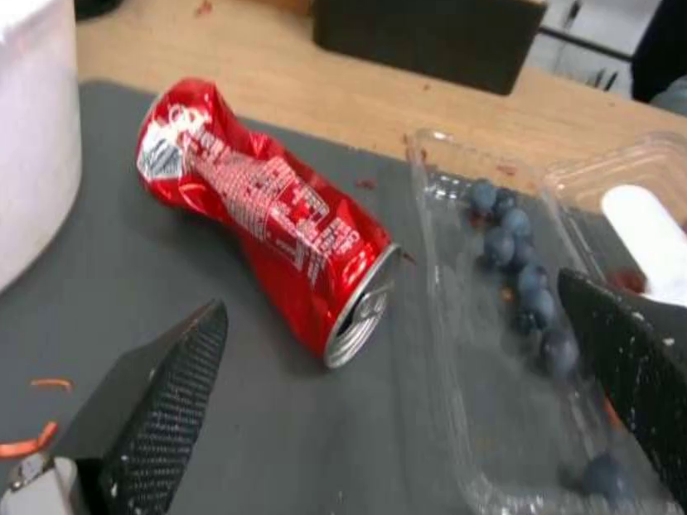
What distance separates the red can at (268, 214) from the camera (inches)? 6.9 in
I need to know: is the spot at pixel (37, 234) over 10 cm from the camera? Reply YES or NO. YES
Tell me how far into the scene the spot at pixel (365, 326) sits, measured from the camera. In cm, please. 20.3 cm
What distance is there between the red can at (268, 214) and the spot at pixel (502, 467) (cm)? 13.3 cm
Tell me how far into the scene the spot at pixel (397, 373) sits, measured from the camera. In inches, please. 7.9 in
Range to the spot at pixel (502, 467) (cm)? 17.7 cm
